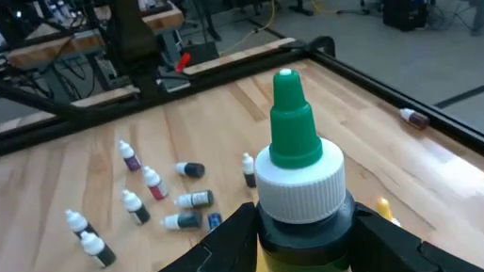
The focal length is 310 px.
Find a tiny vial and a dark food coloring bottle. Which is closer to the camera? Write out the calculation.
Tiny vial: pixel (96, 248), depth ≈ 31.7 cm
Dark food coloring bottle: pixel (127, 153), depth ≈ 45.6 cm
Compare the depths: 31.7 < 45.6
Closer: tiny vial
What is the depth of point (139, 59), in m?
0.58
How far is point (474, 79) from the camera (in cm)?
221.9
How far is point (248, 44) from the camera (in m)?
3.59
